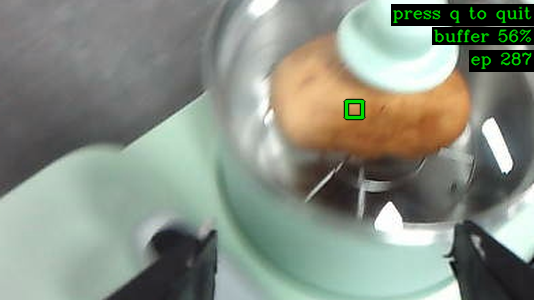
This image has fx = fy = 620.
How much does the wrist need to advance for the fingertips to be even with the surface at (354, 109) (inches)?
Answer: The approach-axis offset between the TCP and the surface at (354, 109) is 5.7 in.
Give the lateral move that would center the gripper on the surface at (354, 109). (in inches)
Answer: For the fingers to line up with the surface at (354, 109), the hand should shift 0.3 in to the right.
